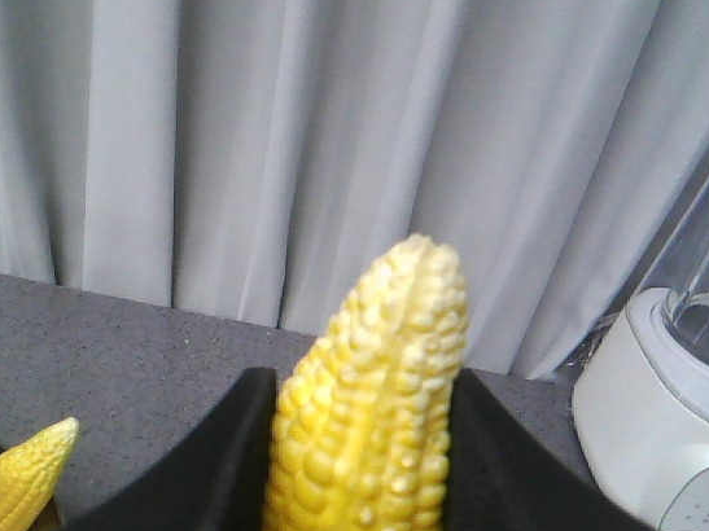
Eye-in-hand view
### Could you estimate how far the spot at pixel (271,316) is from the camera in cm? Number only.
72.1

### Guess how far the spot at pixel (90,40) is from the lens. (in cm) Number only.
57.7

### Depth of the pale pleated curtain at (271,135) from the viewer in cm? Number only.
60.2

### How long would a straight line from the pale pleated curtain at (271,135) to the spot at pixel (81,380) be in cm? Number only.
28.7

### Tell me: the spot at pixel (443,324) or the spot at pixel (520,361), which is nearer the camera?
spot at pixel (443,324)

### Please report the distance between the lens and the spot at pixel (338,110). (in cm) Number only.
61.2

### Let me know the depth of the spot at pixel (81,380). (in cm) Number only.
59.7

